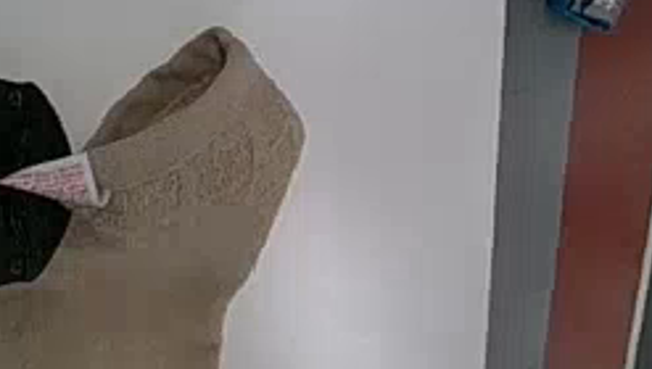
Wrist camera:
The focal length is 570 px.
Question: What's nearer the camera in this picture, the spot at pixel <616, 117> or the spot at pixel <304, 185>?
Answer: The spot at pixel <304, 185>

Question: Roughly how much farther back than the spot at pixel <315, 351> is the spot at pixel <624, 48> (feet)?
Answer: 6.4 feet

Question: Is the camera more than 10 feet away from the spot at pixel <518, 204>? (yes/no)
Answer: No

